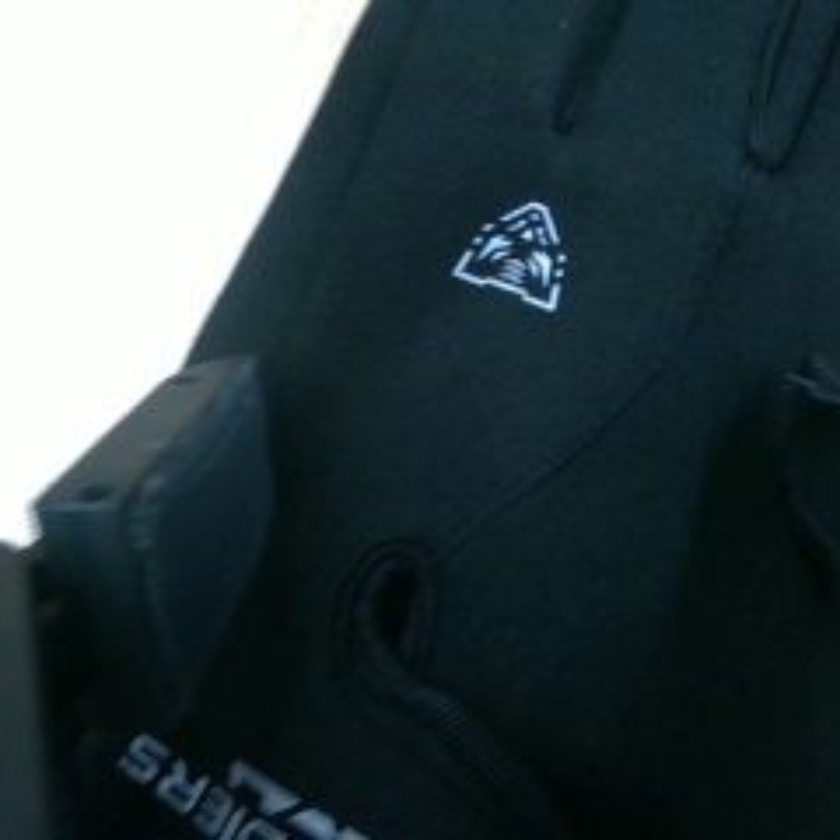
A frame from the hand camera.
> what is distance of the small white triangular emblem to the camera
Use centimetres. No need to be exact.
Its depth is about 10 cm.
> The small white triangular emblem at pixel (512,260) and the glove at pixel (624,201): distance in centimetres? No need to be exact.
It comes to 2 cm.
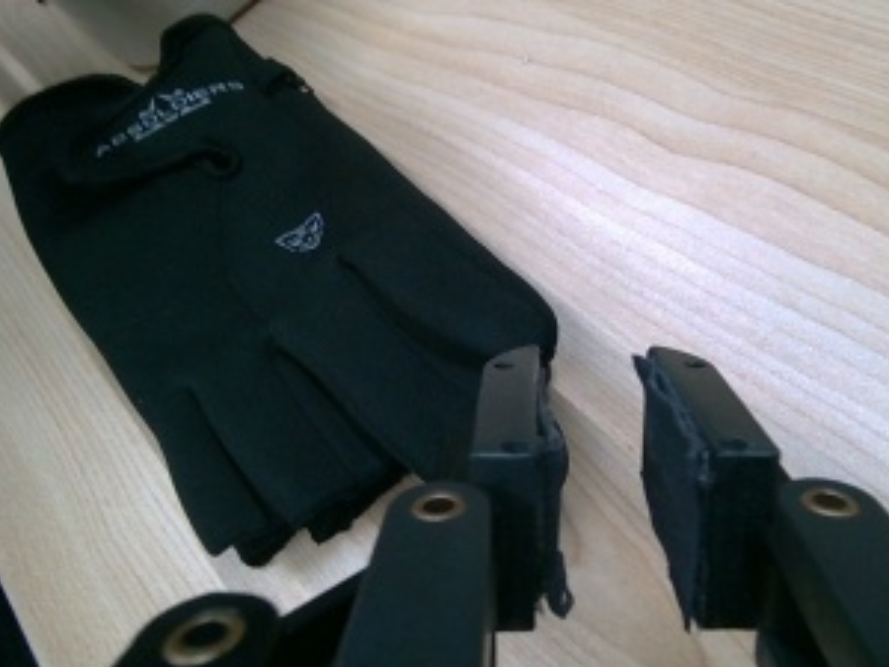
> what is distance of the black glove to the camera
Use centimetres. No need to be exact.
Its depth is about 18 cm.
